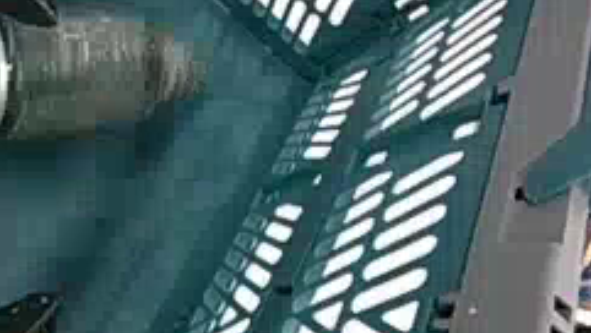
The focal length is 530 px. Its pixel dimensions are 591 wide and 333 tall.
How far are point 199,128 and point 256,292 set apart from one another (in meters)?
0.139

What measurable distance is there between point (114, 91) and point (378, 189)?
5.96 inches

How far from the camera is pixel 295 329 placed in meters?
0.219

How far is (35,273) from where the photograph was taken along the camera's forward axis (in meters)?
0.283

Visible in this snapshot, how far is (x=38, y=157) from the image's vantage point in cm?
29.7

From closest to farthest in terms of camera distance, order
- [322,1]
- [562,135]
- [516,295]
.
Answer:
1. [516,295]
2. [562,135]
3. [322,1]

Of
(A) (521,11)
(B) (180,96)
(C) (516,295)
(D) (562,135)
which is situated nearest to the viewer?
(C) (516,295)

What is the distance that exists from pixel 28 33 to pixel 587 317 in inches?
73.94

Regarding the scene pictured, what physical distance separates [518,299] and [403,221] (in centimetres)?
6.8

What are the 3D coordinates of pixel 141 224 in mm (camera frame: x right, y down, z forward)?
(-95, 35, 322)

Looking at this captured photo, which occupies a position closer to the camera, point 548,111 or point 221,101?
point 548,111

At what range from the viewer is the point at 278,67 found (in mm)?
410

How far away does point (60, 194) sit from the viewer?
0.981 ft

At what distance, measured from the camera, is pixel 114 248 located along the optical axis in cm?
31.0

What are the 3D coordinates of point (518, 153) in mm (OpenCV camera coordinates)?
(75, -5, 183)

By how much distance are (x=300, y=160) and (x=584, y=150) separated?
189 millimetres

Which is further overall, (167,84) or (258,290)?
(167,84)

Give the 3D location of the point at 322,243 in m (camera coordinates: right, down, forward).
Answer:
(0.012, 0.036, 0.247)

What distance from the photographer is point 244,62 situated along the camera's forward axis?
39.5 cm

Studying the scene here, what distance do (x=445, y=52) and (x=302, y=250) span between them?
123mm

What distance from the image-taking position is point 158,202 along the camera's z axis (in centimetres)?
33.2

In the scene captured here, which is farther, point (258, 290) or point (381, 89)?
point (381, 89)

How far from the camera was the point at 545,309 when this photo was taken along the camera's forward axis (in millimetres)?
140
